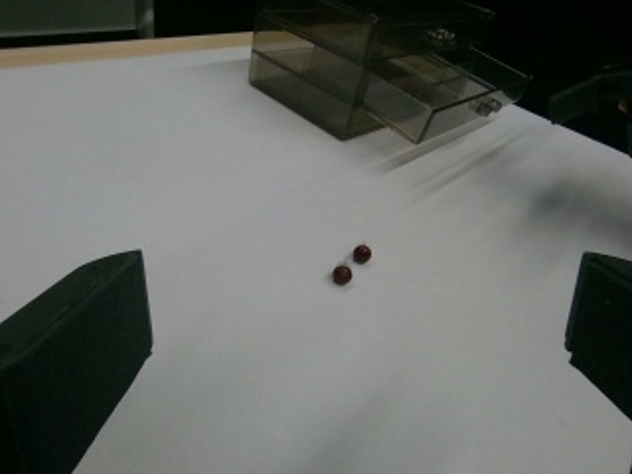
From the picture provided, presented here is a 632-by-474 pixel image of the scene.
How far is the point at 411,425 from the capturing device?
0.20 meters

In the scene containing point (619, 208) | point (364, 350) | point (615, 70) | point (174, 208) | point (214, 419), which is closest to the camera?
point (214, 419)

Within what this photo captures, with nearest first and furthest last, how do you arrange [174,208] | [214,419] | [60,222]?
[214,419] → [60,222] → [174,208]

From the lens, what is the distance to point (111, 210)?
268mm

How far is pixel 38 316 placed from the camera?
64mm

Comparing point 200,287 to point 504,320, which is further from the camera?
point 504,320

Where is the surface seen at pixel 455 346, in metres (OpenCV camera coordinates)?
(0.079, 0.062, 0.242)

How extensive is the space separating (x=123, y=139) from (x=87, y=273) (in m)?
0.28

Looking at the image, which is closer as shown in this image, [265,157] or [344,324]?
[344,324]

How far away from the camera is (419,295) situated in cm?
26.8

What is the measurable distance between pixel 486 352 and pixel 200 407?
0.16 metres

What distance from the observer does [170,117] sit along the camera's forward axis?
0.37 m

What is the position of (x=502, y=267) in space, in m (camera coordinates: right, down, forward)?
(0.134, 0.022, 0.305)

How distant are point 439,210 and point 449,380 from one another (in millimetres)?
157

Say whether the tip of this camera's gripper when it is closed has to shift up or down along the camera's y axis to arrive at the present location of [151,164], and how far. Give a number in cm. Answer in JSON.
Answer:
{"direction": "up", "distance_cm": 6.0}

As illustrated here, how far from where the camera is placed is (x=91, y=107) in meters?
0.35

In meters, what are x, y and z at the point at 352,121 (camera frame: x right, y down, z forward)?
(0.032, -0.102, 0.377)

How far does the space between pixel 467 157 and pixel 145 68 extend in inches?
13.12

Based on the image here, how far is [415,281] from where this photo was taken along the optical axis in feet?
0.91

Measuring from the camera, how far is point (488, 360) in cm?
23.9

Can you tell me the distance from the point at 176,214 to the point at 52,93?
184mm

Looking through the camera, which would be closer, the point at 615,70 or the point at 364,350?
the point at 364,350

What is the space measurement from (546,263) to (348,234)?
154 millimetres

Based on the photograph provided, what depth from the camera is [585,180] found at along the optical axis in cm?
44.1

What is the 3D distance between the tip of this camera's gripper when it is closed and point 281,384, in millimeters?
113

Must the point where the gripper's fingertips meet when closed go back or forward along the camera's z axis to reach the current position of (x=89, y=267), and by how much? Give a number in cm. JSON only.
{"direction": "back", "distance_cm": 3.5}

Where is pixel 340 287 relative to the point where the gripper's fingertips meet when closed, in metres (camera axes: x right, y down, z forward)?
(0.004, 0.023, 0.145)
